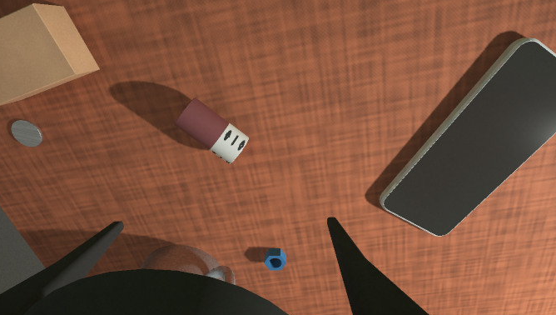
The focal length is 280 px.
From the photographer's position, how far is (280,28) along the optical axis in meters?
0.19

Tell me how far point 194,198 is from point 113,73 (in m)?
0.12

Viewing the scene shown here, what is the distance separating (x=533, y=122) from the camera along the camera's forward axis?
210 mm

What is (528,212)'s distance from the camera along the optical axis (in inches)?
10.02

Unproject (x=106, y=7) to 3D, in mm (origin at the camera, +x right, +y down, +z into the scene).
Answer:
(-117, -102, 189)

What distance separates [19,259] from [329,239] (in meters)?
1.65

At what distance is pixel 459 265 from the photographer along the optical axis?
283 mm

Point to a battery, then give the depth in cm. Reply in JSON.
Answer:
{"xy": [211, 131], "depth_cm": 19.9}

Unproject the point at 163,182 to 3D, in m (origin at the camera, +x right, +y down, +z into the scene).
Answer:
(-0.102, 0.023, 0.246)

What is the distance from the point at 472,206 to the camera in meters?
0.24

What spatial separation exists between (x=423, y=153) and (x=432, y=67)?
6.6 cm

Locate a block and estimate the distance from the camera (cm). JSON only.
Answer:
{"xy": [22, 54], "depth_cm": 17.7}

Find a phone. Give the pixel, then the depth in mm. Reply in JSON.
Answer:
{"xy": [488, 137], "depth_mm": 215}

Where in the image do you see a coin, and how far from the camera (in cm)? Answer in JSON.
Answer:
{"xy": [27, 132], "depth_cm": 22.6}

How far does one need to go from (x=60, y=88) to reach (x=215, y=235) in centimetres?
17.8

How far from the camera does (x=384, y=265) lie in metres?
0.28

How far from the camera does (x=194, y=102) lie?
0.647 feet

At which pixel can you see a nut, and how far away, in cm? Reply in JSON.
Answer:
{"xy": [275, 262], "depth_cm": 28.0}

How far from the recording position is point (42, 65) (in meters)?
0.18
